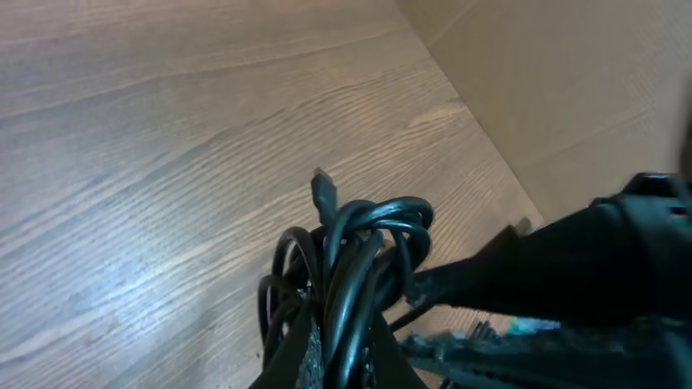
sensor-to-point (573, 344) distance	10.2 cm.
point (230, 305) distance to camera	40.9 cm.
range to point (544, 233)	12.6 cm.
